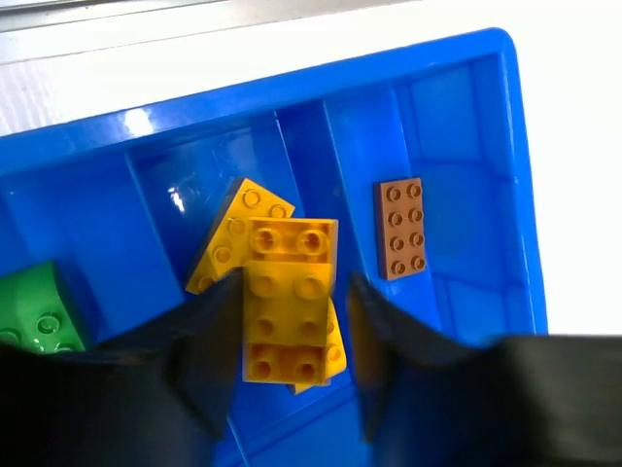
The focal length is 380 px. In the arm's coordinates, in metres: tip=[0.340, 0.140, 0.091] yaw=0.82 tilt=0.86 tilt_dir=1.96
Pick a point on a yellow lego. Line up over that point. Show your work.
Yellow lego: pixel (225, 252)
Where the gripper would land: (295, 279)
Error right in the image: about -0.015 m
Error up in the image: about 0.004 m
Image right, in the arm's axes = (cos(yaw), sin(yaw)) = (cos(0.82), sin(0.82)) = (0.682, 0.731)
Image up, in the arm's axes = (-sin(yaw), cos(yaw)) = (-0.731, 0.682)
Move = error right * image right + error up * image up = -0.015 * (0.682, 0.731) + 0.004 * (-0.731, 0.682) = (-0.013, -0.008) m
Goal = tip + move = (0.340, 0.140) + (-0.013, -0.008) = (0.327, 0.132) m
Length of the move = sqrt((-0.013)^2 + (-0.008)^2) = 0.015 m
Lined up to begin with (within 0.02 m)? 0.015 < 0.02, so yes
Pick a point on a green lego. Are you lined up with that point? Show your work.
Green lego: pixel (42, 321)
Where the gripper would land: (295, 279)
Error right in the image: about -0.094 m
Error up in the image: about -0.022 m
Image right, in the arm's axes = (cos(yaw), sin(yaw)) = (cos(0.82), sin(0.82)) = (0.682, 0.731)
Image up, in the arm's axes = (-sin(yaw), cos(yaw)) = (-0.731, 0.682)
Move = error right * image right + error up * image up = -0.094 * (0.682, 0.731) + (-0.022) * (-0.731, 0.682) = (-0.048, -0.084) m
Goal = tip + move = (0.340, 0.140) + (-0.048, -0.084) = (0.292, 0.056) m
Length of the move = sqrt((-0.048)^2 + (-0.084)^2) = 0.097 m
Lined up (within 0.02 m)? 0.097 >= 0.02, so no
